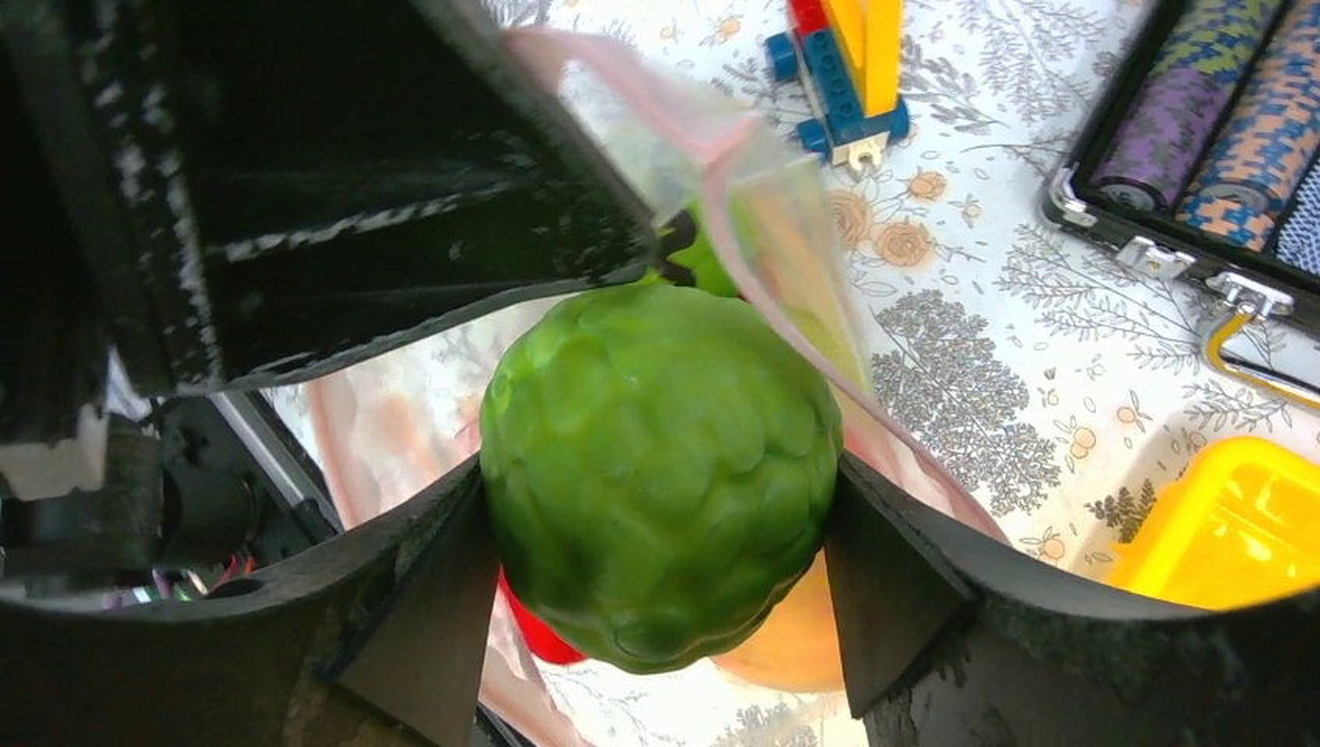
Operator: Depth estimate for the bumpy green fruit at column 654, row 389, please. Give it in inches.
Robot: About 4in
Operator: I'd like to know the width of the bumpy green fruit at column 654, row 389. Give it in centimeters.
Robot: About 7cm
